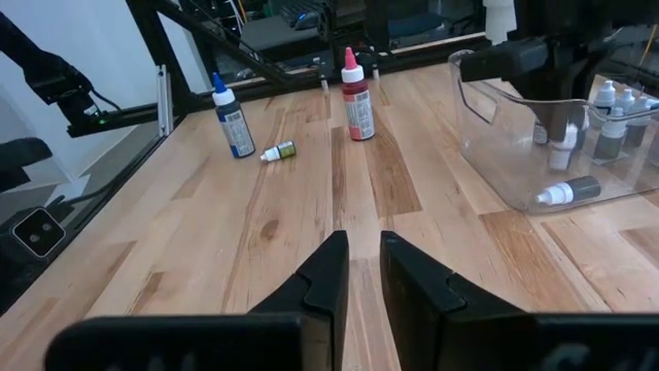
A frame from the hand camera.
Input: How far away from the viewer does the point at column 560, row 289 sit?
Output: 22.5cm.
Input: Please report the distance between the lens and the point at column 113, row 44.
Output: 232.5cm.
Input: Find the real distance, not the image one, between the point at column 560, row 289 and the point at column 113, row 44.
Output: 290.2cm.
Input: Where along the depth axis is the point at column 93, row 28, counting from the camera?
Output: 218.2cm.
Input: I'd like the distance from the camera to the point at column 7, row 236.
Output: 33.3cm.
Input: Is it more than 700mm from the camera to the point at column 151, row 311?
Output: Nope.
